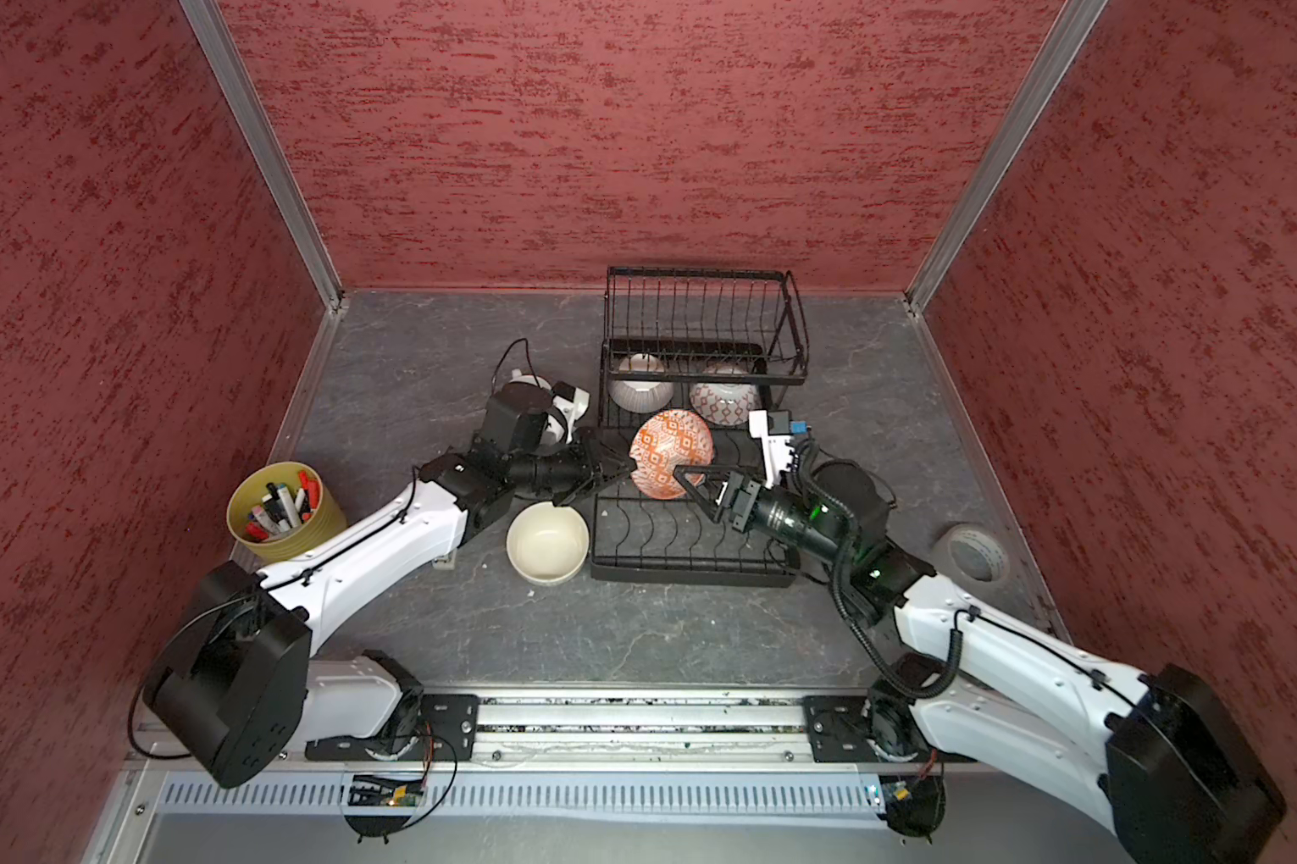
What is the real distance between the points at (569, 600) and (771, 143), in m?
0.778
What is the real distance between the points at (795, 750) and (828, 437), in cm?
47.3
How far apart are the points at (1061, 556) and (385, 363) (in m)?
1.126
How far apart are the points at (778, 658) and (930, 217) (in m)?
0.827
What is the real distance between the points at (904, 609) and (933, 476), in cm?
48.3
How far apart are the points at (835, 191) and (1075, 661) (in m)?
0.808
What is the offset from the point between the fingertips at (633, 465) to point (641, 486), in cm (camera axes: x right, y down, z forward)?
1.0, 2.4, -1.7
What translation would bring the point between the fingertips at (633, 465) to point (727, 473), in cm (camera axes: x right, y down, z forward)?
9.9, -1.1, -10.6
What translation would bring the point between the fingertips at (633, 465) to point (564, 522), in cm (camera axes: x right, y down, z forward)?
-9.4, 10.2, 10.2
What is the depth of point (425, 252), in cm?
119.7
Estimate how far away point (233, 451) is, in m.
0.952
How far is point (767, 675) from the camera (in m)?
0.798
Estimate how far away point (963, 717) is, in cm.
59.1
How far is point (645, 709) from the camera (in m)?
0.780
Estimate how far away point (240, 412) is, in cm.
96.5
